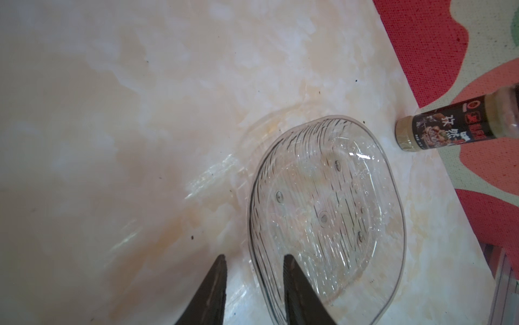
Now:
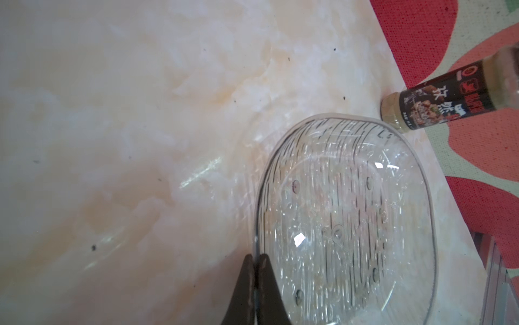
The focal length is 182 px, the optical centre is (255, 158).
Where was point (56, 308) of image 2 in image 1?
[173, 276]
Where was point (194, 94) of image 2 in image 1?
[252, 126]
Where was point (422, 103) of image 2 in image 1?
[432, 128]
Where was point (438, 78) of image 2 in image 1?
[447, 107]
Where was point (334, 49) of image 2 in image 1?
[356, 81]
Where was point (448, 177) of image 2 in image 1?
[458, 190]
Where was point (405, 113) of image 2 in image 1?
[417, 135]
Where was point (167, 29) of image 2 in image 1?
[234, 78]
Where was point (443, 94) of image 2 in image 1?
[451, 122]
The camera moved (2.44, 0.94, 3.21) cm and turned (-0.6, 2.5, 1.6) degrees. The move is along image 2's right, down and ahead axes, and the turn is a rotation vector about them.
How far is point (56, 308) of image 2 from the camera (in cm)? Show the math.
Match in image 1: (173, 276)
Lens distortion: small, but non-square pixels can throw off triangulation
Depth ≈ 6.6 cm
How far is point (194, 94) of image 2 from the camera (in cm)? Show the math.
Match in image 1: (252, 126)
Lens distortion: small
Corrected for the turn = (252, 126) rotated by (0.6, -2.5, -1.6) degrees = (243, 124)
Shift in x = 243 − 194 = 49 px
Pixels from centre = 243 − 255 = -12 px
Depth = (focal length × move right − pixels from centre × move ahead) ÷ shift = (182 × 2.44 − (-12) × 3.21) ÷ 49 = (444.08 − (-38.52)) ÷ 49 = 482.6 ÷ 49 = 9.8 cm
